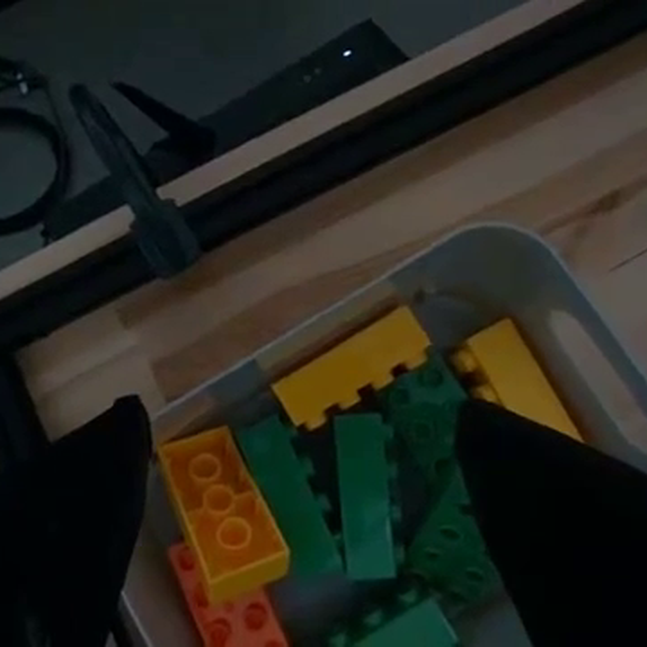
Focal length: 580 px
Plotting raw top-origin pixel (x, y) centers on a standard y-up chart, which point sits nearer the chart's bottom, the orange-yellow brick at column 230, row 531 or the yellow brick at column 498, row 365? the yellow brick
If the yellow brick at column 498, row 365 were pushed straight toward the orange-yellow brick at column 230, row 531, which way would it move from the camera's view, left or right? left
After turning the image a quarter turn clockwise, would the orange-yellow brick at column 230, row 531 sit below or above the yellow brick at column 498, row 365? above
